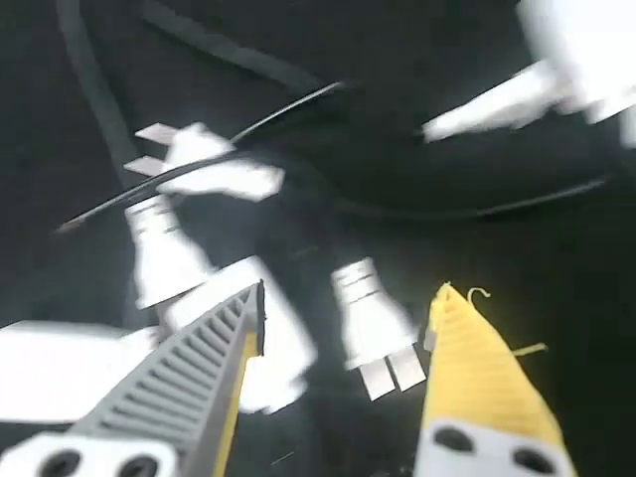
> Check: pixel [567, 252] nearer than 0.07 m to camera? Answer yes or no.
no
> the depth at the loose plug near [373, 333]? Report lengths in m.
0.185 m
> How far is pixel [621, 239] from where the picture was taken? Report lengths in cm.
18.5 cm
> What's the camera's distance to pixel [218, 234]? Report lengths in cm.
18.3 cm
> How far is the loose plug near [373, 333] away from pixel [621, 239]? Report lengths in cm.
10.8 cm
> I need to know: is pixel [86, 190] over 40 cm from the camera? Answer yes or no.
no
